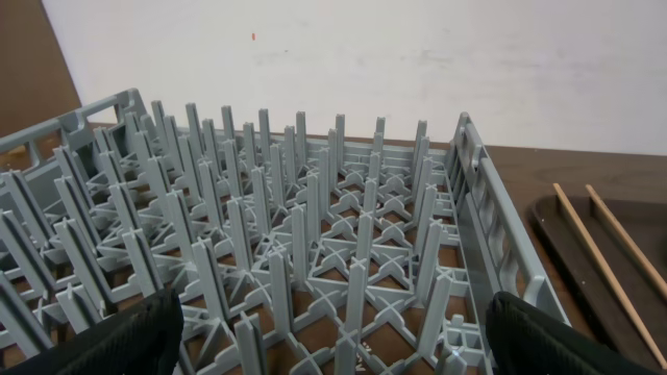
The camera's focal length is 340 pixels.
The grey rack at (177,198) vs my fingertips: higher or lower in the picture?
higher

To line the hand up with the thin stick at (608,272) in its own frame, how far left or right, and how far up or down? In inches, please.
right 10.2 inches, down 5.5 inches

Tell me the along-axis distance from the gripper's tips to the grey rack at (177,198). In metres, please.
about 0.172 metres

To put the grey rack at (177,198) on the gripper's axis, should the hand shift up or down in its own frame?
down

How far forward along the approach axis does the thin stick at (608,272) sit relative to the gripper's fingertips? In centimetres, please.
about 18.2 centimetres

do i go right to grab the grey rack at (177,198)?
no

